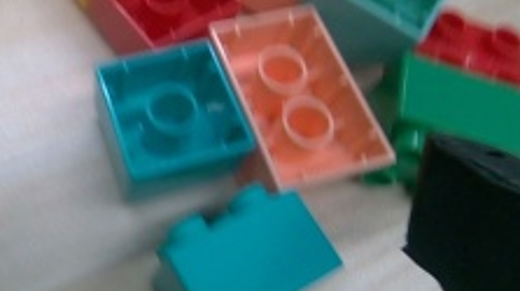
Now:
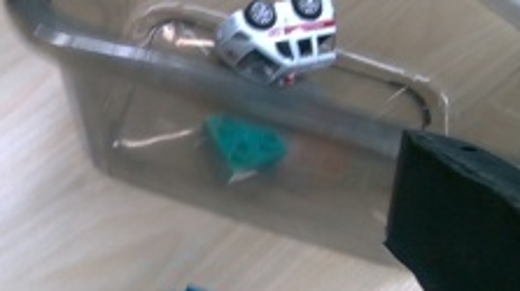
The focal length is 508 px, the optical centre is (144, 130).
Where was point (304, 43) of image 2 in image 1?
out of view
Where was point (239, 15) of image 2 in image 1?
out of view
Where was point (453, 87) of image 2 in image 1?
out of view
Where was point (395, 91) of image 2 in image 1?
out of view
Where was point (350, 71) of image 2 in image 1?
out of view
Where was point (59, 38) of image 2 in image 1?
out of view
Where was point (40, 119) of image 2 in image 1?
out of view
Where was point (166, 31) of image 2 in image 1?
out of view
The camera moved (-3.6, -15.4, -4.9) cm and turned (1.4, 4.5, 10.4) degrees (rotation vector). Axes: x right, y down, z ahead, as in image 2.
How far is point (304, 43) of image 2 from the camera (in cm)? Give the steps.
In image 1: out of view, so can't triangulate
Estimated depth: about 27.1 cm
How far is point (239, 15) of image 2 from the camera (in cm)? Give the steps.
In image 1: out of view, so can't triangulate
Estimated depth: about 26.3 cm
